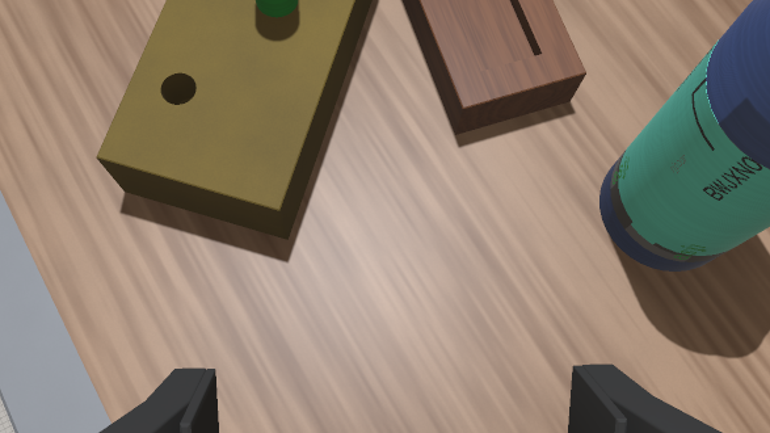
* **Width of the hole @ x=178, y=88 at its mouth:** 1.5cm
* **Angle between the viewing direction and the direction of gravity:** 20°
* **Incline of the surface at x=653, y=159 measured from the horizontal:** 90°
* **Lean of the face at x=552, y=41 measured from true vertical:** 90°
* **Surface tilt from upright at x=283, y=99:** 90°
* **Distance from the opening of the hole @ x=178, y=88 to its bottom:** 2.1cm
